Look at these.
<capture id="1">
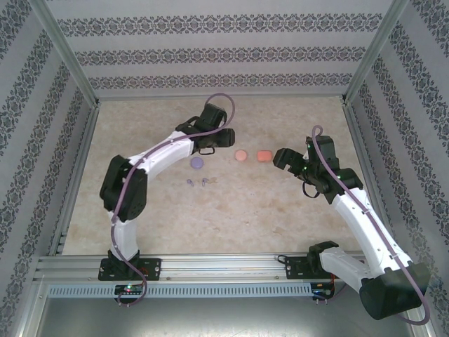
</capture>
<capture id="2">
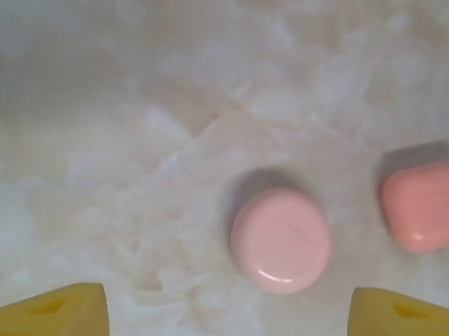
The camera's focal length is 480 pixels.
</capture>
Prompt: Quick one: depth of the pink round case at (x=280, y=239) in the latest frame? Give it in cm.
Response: 22.3 centimetres.

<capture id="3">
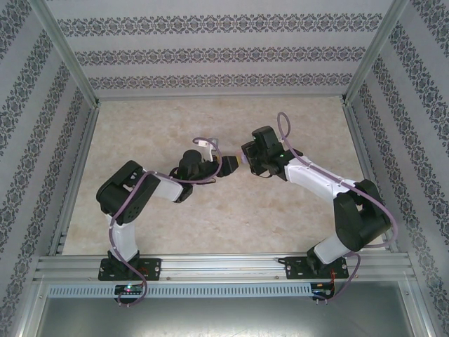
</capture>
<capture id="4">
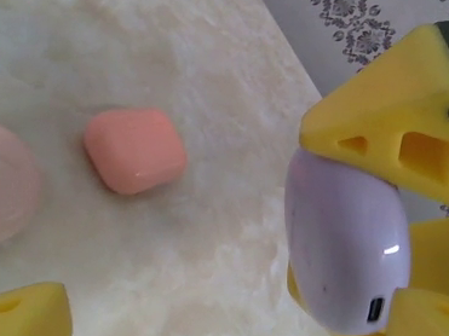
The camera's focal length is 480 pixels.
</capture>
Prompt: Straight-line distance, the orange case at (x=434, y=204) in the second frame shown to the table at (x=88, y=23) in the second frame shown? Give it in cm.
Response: 20.0 centimetres.

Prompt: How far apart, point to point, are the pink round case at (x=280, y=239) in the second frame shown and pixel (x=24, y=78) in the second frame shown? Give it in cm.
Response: 14.1 centimetres.

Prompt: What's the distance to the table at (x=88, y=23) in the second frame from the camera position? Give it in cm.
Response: 23.1 centimetres.

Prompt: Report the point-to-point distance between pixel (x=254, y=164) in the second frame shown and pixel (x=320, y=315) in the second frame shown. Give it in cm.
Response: 8.3 centimetres.

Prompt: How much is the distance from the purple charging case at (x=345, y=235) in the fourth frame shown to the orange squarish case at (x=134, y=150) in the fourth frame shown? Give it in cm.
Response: 15.5 centimetres.

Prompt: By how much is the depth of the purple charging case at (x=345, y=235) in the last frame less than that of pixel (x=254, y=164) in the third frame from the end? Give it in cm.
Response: 14.6 centimetres.

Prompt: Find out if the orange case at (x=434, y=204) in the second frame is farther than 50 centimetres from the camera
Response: No.

